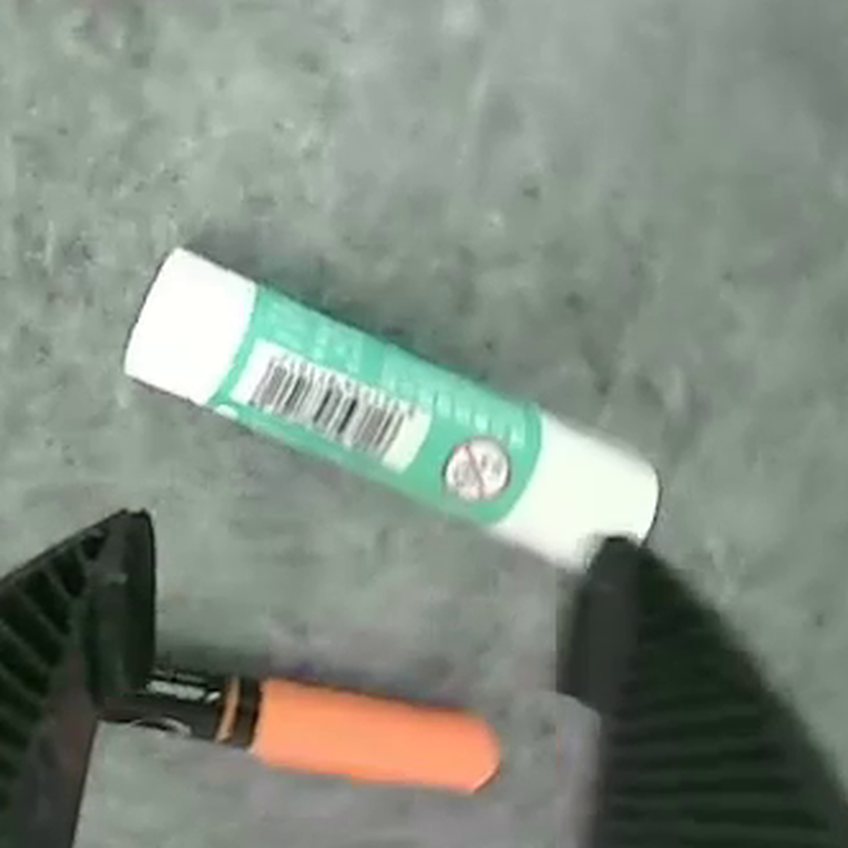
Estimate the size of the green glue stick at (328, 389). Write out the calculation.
True size: about 8.3 cm
Endpoints: (144, 307), (647, 532)
Size in the image = sqrt((647 - 144)^2 + (532 - 307)^2) = 551 px
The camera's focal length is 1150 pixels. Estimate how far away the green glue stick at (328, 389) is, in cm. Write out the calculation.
Depth = focal length * true size / size in the image = 1150 * 8.3 / 551 = 17.3 cm
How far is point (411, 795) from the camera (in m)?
0.200
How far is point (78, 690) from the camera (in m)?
0.110
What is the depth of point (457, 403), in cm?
16.7
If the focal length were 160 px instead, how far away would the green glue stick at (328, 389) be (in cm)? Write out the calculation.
Depth = focal length * true size / size in the image = 160 * 8.3 / 551 = 2.4 cm
